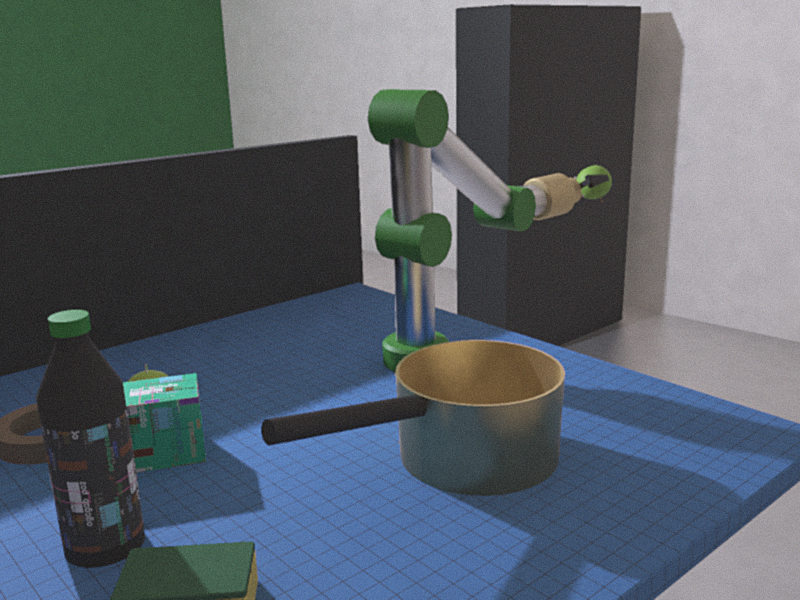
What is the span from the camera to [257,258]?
1.302 metres

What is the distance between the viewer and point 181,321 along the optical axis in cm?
123.5

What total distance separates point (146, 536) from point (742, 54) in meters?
2.681

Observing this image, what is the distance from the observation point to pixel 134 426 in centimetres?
80.6

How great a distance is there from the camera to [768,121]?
274.1 centimetres

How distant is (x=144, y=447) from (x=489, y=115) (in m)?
1.911

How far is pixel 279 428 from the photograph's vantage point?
64.4cm

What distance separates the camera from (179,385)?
84.3 cm

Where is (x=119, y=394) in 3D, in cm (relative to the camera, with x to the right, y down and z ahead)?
(-22.9, 7.7, 65.6)

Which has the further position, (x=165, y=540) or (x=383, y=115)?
(x=383, y=115)

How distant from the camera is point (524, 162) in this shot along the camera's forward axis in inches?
99.78

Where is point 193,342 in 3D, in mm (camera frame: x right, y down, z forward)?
(-304, 63, 1181)

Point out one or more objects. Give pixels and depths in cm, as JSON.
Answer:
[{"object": "pot", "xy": [459, 431], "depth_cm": 74.4}]

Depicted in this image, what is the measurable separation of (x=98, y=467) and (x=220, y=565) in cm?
13.2

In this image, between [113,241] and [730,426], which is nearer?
[730,426]

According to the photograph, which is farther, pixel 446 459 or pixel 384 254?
pixel 384 254

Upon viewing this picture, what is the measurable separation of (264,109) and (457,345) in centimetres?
393.1

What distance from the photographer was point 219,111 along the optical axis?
4720mm
